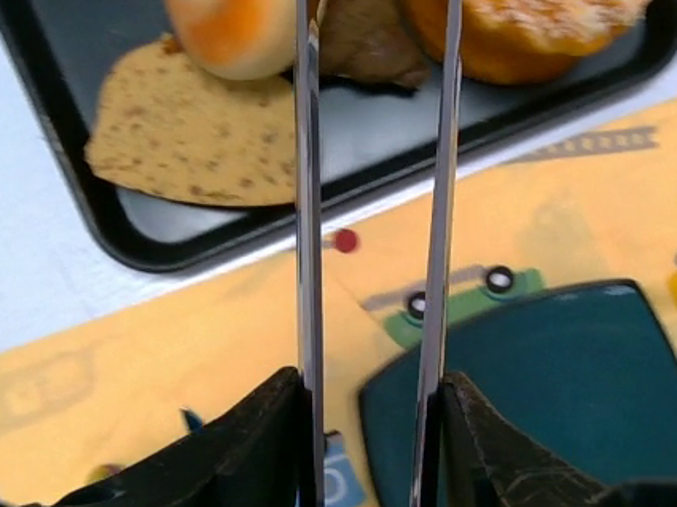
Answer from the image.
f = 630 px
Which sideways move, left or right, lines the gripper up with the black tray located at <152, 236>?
left

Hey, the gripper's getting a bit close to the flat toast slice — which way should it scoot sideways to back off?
right

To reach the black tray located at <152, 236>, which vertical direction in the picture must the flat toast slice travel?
down

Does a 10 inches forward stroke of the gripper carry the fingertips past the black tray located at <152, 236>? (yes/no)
yes

